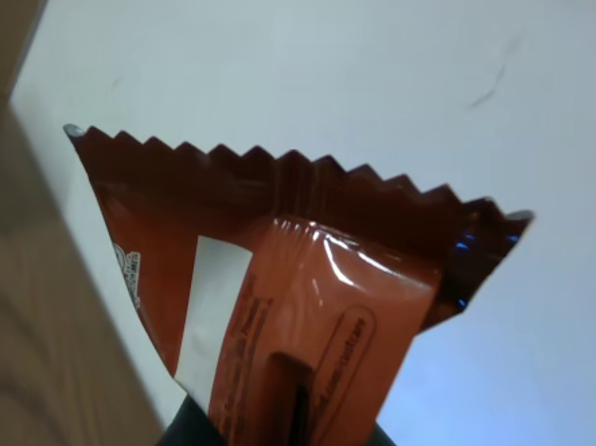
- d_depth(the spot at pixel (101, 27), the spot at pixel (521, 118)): 30 centimetres
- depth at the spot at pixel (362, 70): 27 centimetres
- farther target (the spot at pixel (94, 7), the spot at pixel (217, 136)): the spot at pixel (94, 7)
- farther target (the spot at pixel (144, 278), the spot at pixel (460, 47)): the spot at pixel (460, 47)
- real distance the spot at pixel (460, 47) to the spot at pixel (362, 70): 6 centimetres
